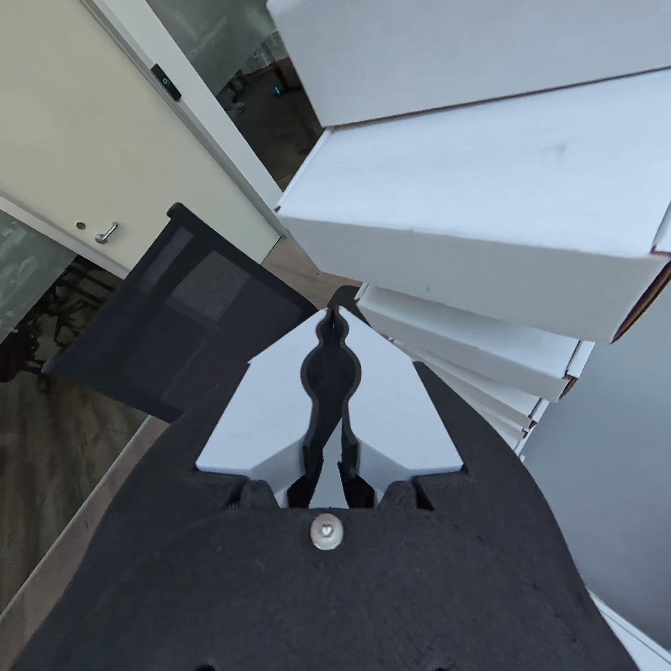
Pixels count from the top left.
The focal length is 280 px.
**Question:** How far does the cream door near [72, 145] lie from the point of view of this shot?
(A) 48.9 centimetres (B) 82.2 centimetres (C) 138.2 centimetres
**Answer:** (C)

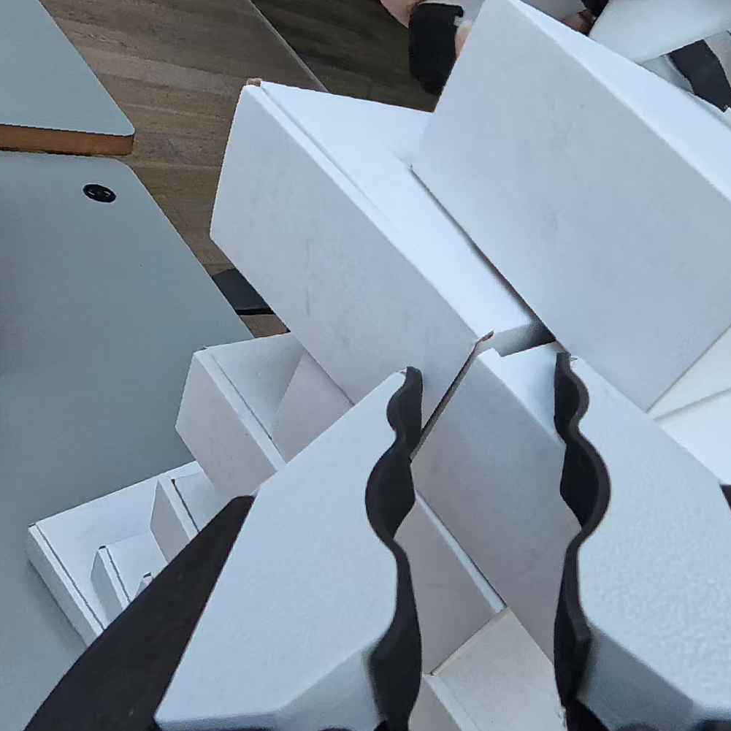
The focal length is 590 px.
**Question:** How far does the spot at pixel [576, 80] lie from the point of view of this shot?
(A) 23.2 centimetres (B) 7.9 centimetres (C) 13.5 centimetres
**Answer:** (C)

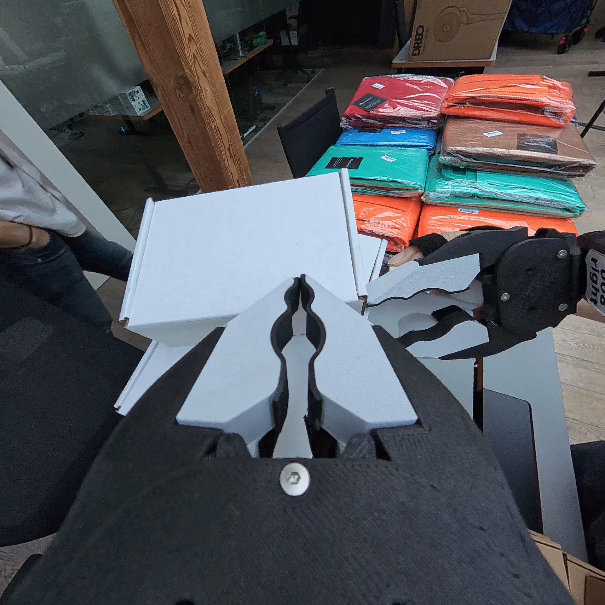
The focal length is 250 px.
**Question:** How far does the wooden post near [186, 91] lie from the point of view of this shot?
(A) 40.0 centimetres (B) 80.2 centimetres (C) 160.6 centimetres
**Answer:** (B)

